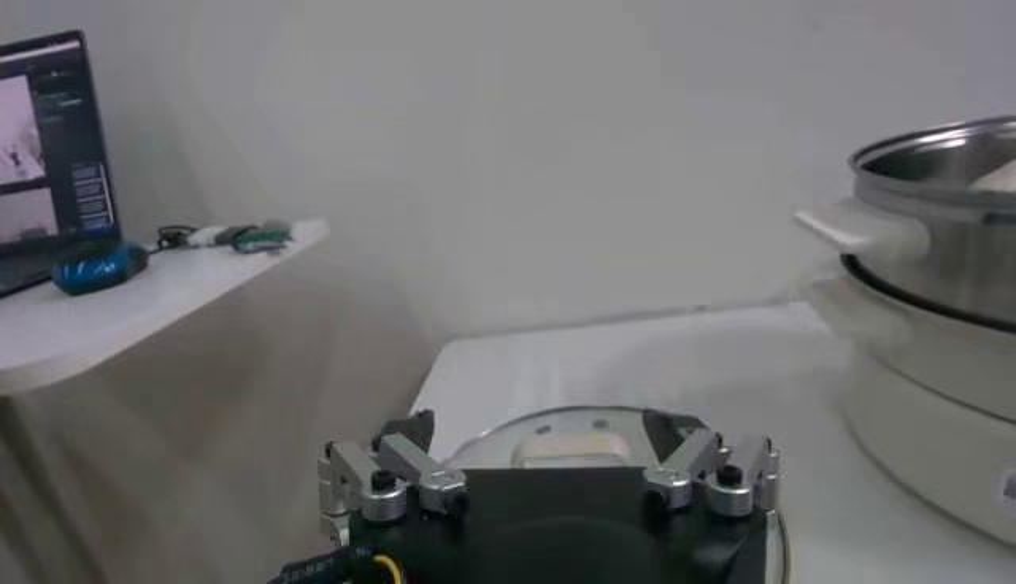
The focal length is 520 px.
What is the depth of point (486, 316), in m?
0.732
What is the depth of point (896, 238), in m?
0.300
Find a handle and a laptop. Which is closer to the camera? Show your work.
Handle: pixel (862, 230), depth ≈ 31.3 cm
Laptop: pixel (57, 210), depth ≈ 60.9 cm
Depths: 31.3 < 60.9
Closer: handle
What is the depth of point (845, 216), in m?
0.338
